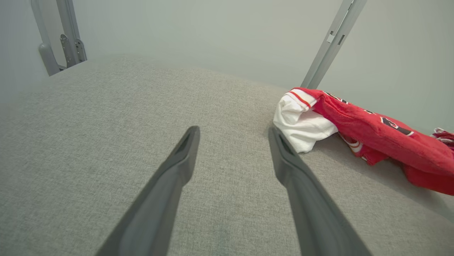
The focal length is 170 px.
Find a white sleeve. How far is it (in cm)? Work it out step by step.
Location: (303, 124)
Edge pixels: (282, 97), (317, 140)
Apparent size = √((317 - 282)² + (140 - 97)²) = 55 px
Actual size ≈ 7.7 cm
Distance = focal length · actual size / apparent size = 170 · 7.7 / 55 = 23.8 cm
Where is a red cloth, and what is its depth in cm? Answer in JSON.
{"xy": [390, 139], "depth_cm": 21.0}
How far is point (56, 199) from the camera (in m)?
0.146
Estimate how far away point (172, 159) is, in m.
0.080
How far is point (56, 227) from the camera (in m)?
0.132
